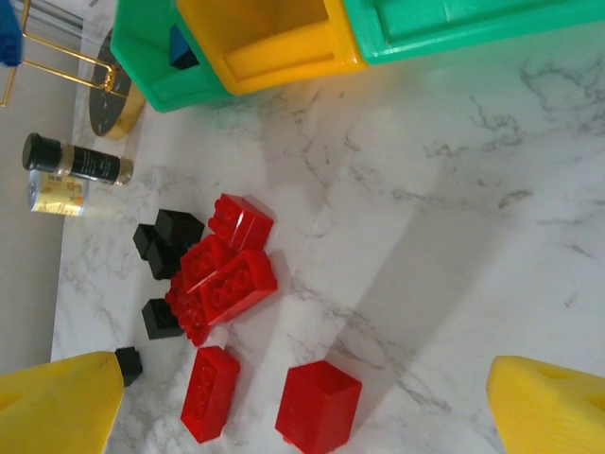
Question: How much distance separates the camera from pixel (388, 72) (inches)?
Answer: 8.8

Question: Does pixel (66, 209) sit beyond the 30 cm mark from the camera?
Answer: Yep.

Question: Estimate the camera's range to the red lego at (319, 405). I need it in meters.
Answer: 0.196

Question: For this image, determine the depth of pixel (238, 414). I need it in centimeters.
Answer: 28.5

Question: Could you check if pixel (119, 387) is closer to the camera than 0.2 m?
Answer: Yep.

